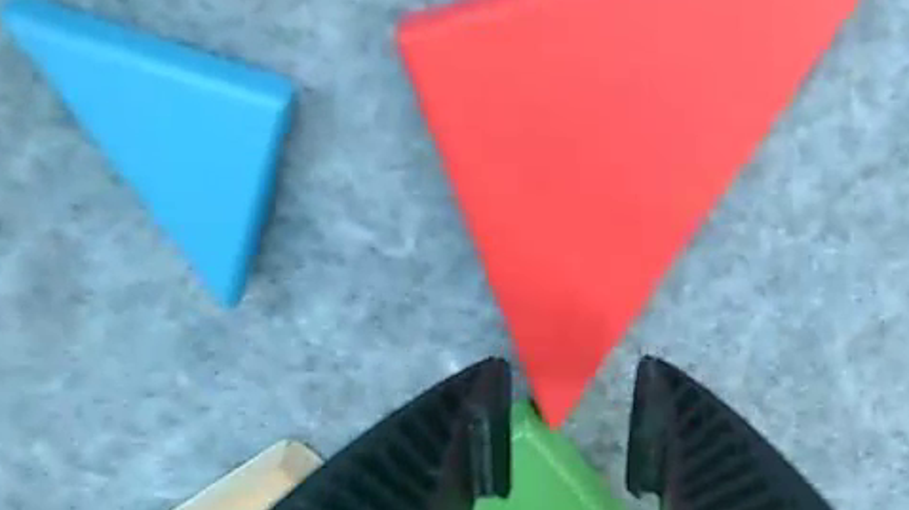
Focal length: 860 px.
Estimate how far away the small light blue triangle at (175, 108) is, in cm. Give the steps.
Physical size ≈ 2.0 cm
Opposite edges: (111, 159), (237, 61)
Size in the image = sqrt((237 - 111)^2 + (159 - 61)^2) = 160 px
Distance from the camera = focal length * physical size / size in the image = 860 * 2.0 / 160 = 10.8 cm
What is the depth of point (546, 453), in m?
0.14
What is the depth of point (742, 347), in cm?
14.0
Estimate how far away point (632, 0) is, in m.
0.10
